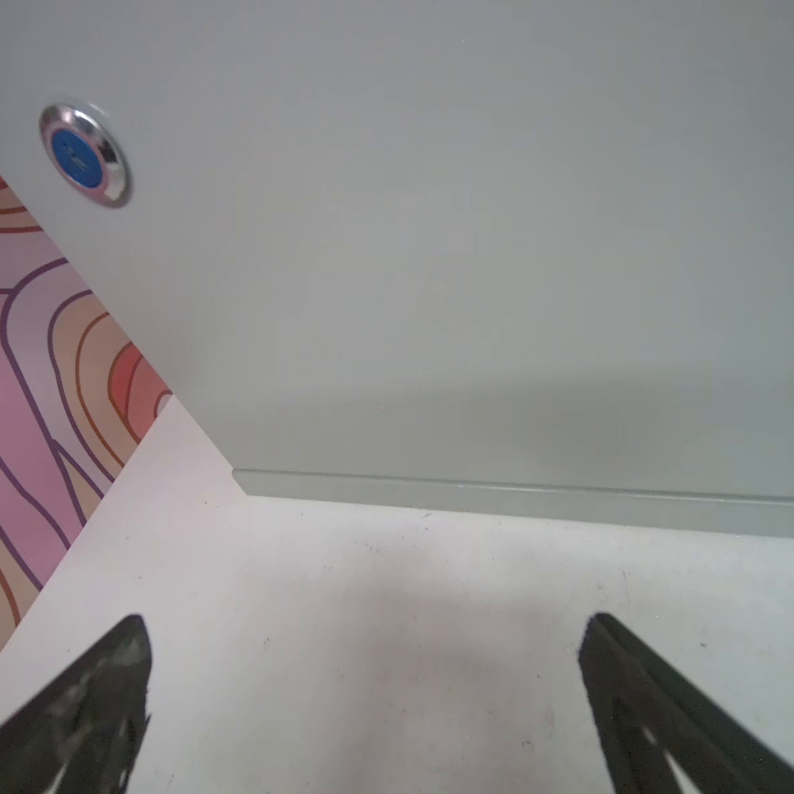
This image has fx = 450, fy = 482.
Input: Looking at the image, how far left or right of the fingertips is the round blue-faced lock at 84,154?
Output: Left: 8.2 cm
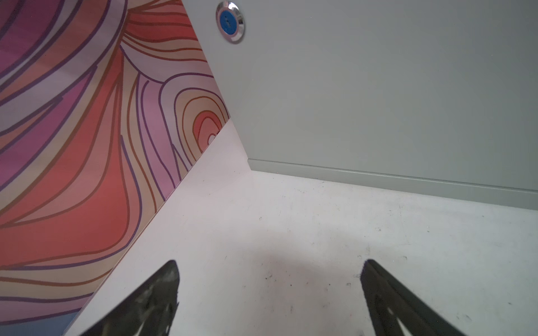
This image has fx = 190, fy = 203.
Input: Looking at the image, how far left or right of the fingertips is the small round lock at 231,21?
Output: Left: 3.0 cm
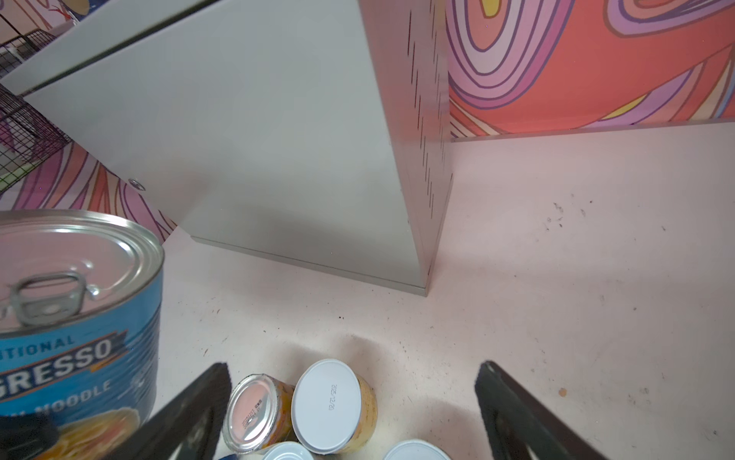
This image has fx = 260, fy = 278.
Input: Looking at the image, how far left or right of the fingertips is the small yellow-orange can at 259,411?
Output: Left: 9.1 cm
